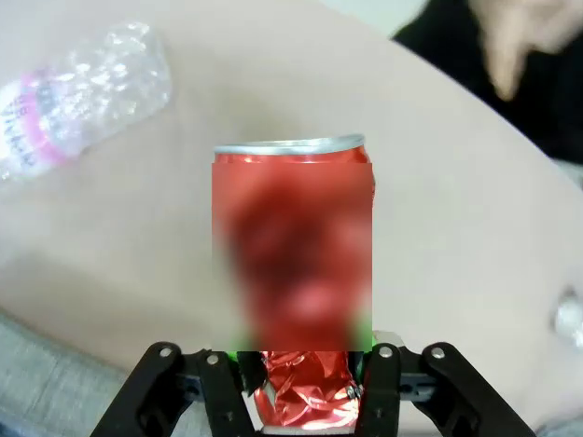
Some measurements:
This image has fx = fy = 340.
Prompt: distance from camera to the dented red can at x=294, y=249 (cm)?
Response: 10.0

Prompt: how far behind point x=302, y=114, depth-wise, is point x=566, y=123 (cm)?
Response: 3.8

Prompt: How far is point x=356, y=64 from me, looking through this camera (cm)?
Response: 19.2

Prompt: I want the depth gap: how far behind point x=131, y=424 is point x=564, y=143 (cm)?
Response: 16.7

